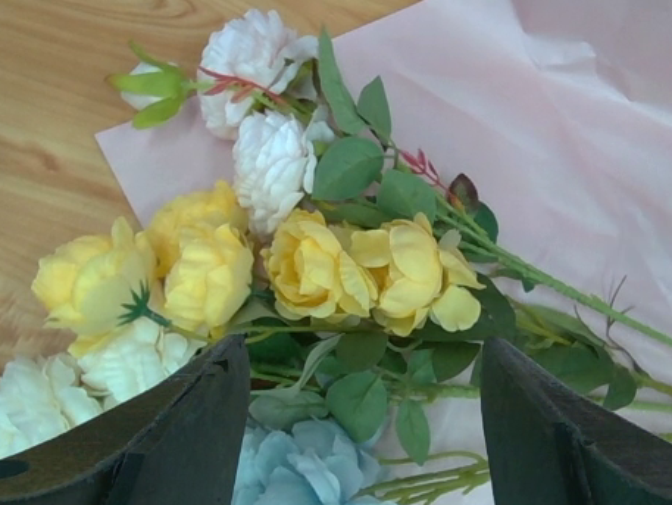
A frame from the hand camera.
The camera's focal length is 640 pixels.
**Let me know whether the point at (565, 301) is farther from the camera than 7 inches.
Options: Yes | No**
Yes

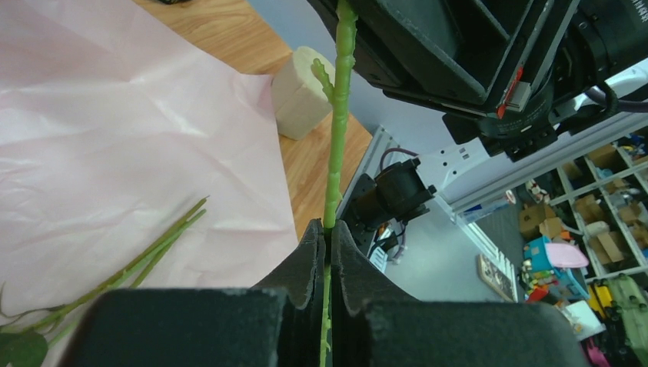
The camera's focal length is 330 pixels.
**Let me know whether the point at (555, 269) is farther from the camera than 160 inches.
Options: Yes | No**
No

